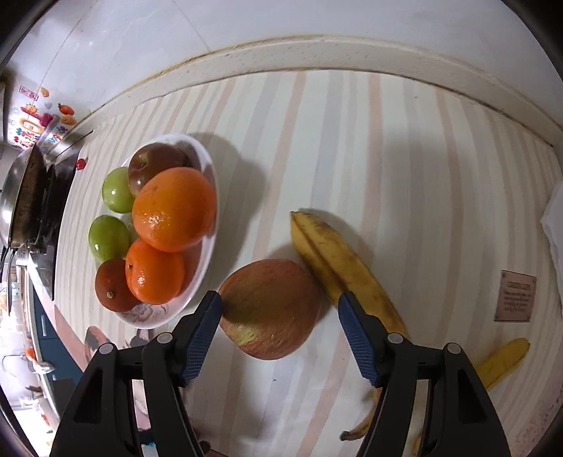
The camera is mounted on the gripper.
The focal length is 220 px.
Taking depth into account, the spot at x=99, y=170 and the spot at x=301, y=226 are 0.402 m apart.
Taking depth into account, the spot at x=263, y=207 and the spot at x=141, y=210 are 0.100 m apart.
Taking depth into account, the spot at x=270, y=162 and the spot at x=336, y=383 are 0.203 m apart.
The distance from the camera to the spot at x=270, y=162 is 0.192 m.
